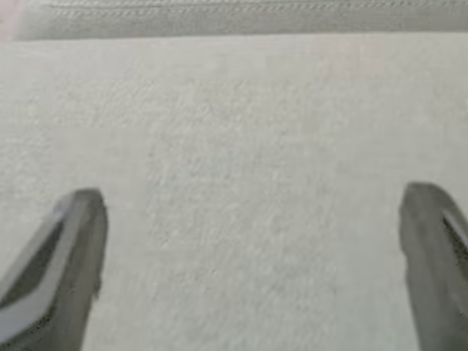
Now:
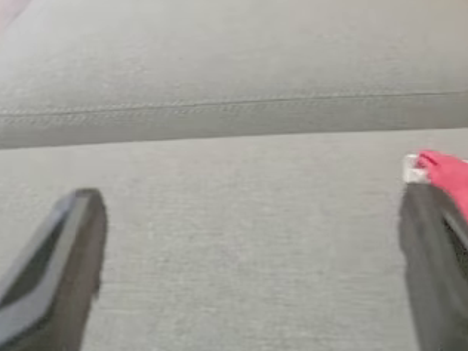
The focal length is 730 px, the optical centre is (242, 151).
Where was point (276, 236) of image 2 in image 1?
[378, 134]
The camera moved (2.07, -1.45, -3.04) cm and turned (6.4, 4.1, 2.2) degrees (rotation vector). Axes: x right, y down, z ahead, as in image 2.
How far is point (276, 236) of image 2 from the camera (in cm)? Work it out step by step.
Match in image 1: (378, 134)
Lens distortion: small
Corrected for the turn = (378, 134) rotated by (-6.4, -4.1, -2.2) degrees = (326, 211)
Shift in x = 326 - 276 = 50 px
Pixels from centre = 326 - 242 = 84 px
Depth = (focal length * move right - pixels from centre * move ahead) / shift = (730 * 2.07 - 84 * (-3.04)) / 50 = (1511.1 - (-255.36)) / 50 = 1766.46 / 50 = 35.3 cm
